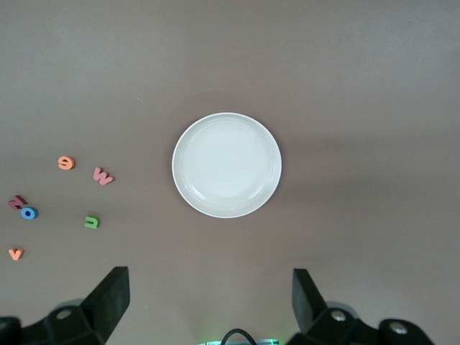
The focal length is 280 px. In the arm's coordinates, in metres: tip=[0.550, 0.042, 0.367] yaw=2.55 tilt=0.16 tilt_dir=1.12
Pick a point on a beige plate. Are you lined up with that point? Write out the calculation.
Beige plate: at (226, 164)
Going straight down, the gripper lands at: (219, 153)
Error right in the picture ≈ 0.013 m
Error up in the picture ≈ -0.024 m
Picture right, in the arm's axes = (cos(yaw), sin(yaw)) = (cos(2.55), sin(2.55)) = (-0.830, 0.558)
Picture up, in the arm's axes = (-sin(yaw), cos(yaw)) = (-0.558, -0.830)
Move = error right · picture right + error up · picture up = 0.013 · (-0.830, 0.558) + (-0.024) · (-0.558, -0.830) = (0.003, 0.027) m
Goal = tip + move = (0.550, 0.042) + (0.003, 0.027) = (0.553, 0.069) m
Distance to move = √(0.003² + 0.027²) = 0.027 m
Lined up (within 0.02 m)? 0.027 ≥ 0.02, so no
